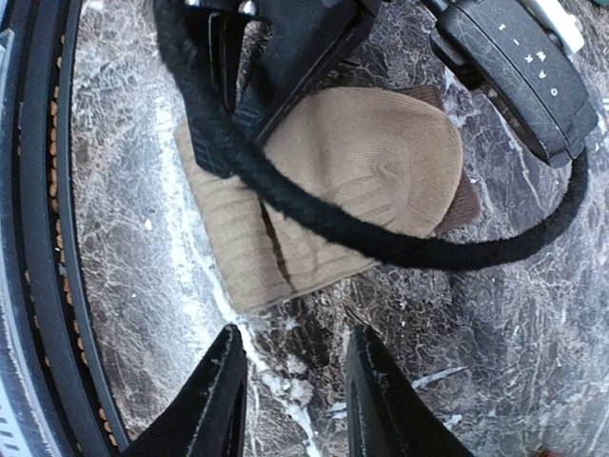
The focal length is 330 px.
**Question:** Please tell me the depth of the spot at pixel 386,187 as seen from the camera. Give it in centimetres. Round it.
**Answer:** ~13 centimetres

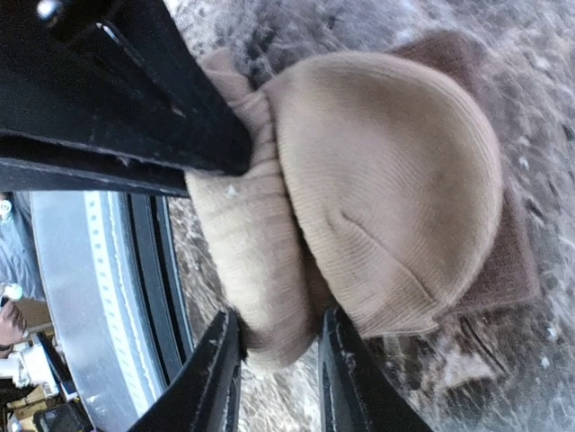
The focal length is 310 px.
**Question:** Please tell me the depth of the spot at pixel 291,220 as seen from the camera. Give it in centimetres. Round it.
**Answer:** ~8 centimetres

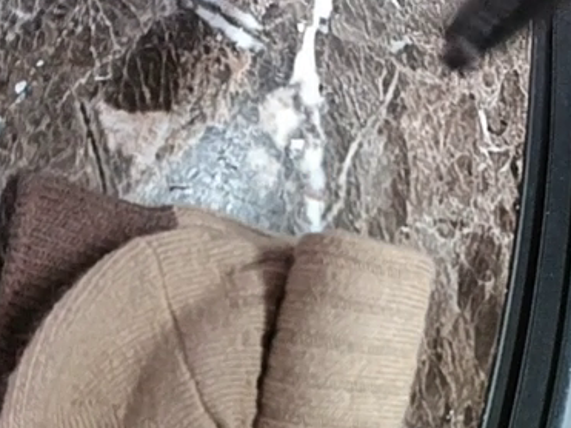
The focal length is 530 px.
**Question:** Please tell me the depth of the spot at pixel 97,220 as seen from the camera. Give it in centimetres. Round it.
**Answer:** ~9 centimetres

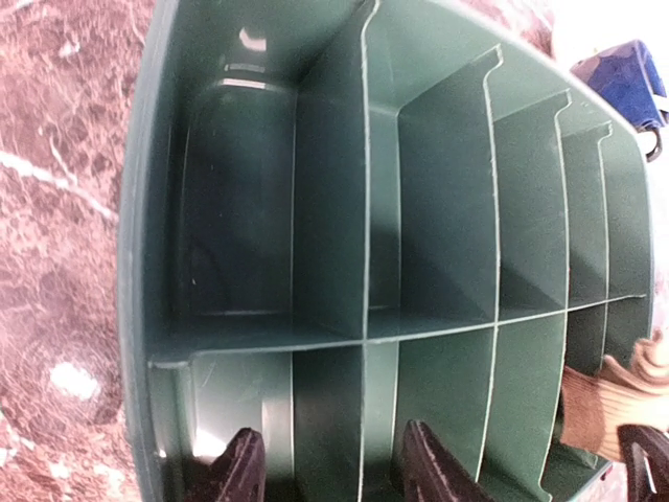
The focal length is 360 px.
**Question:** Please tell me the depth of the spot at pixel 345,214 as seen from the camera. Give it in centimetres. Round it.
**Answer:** ~12 centimetres

